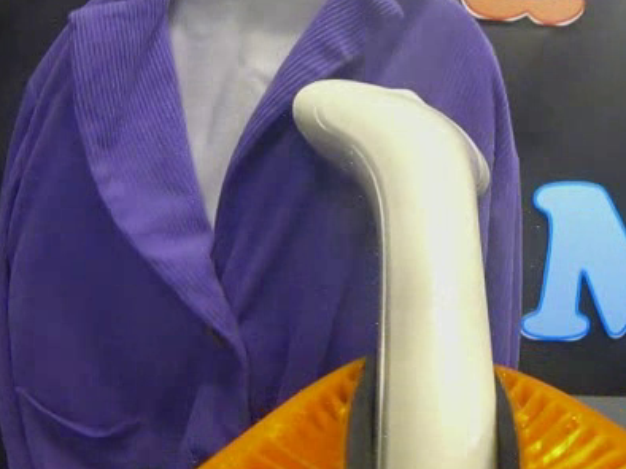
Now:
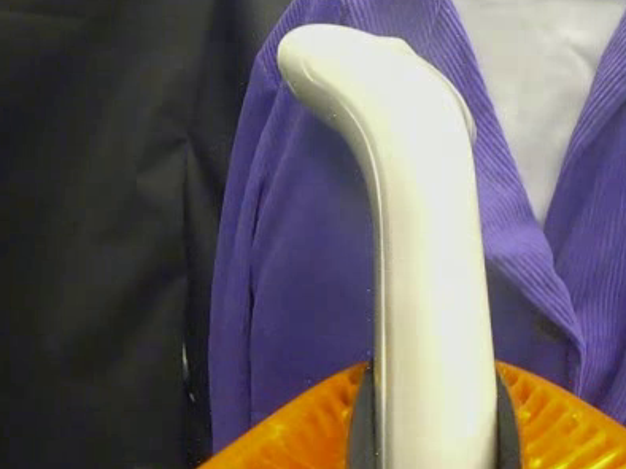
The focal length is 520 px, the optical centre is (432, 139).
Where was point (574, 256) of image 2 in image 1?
[236, 266]
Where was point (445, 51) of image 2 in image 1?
[142, 78]
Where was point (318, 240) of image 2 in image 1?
[45, 237]
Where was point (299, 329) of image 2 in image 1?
[35, 315]
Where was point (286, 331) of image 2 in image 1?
[28, 316]
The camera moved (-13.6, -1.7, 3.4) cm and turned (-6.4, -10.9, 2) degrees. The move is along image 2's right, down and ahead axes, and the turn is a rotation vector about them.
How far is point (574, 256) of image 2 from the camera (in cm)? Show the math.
Match in image 1: (236, 266)
Lens distortion: too large to triangulate
Depth: about 26.6 cm
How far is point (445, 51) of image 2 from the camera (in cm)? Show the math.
Match in image 1: (142, 78)
Lens distortion: too large to triangulate
Depth: about 28.4 cm
